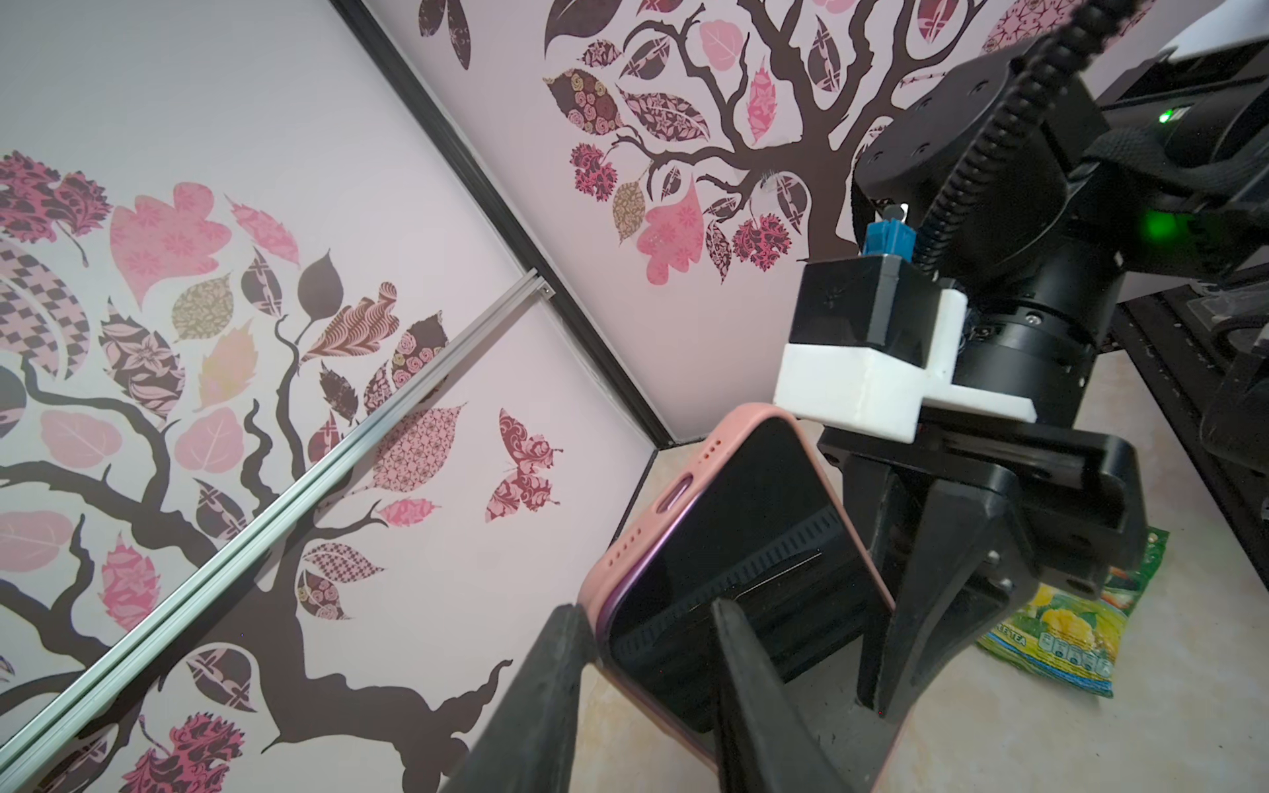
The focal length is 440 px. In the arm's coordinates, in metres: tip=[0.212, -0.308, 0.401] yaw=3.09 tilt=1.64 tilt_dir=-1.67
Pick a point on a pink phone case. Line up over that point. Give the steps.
Pink phone case: pixel (615, 573)
Where the gripper would land: (637, 634)
Offset right in the image ~ 0.001 m
Offset up in the image ~ 0.009 m
Image right, in the arm's axes = (cos(yaw), sin(yaw)) = (cos(3.09), sin(3.09)) = (-0.999, 0.052)
Image up, in the arm's axes = (-sin(yaw), cos(yaw)) = (-0.052, -0.999)
Move = offset right * image right + offset up * image up = 0.001 * (-0.999, 0.052) + 0.009 * (-0.052, -0.999) = (-0.001, -0.009) m
Goal = tip + move = (0.212, -0.308) + (-0.001, -0.009) = (0.211, -0.317) m
Distance to move = sqrt((-0.001)**2 + (-0.009)**2) = 0.009 m
Lined up before moving (within 0.02 m)? 0.009 < 0.02, so yes
